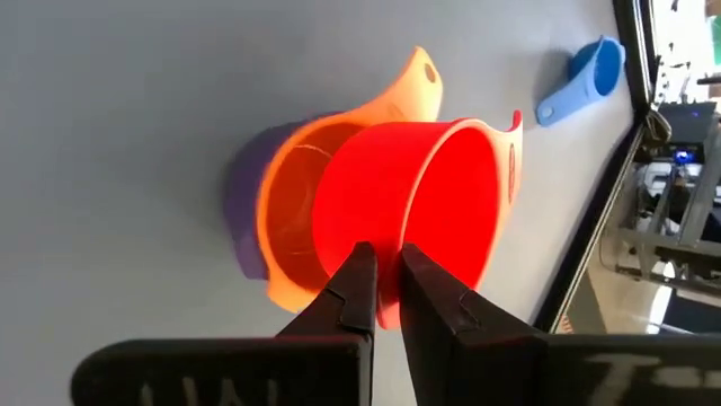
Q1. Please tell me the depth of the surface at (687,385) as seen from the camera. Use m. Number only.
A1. 0.037

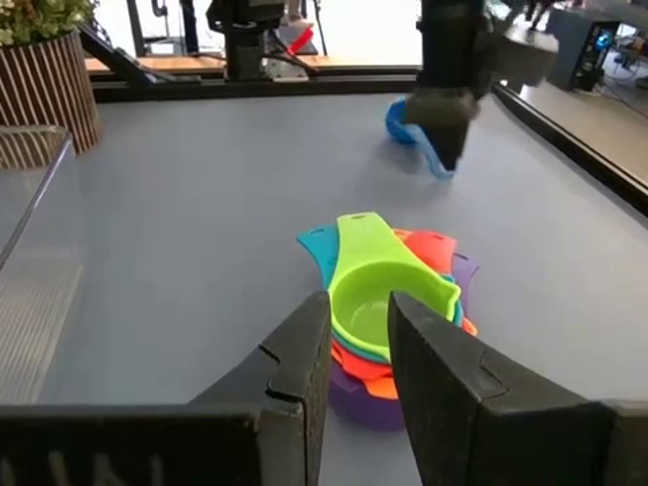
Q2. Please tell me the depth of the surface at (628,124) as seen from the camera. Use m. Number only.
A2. 2.605

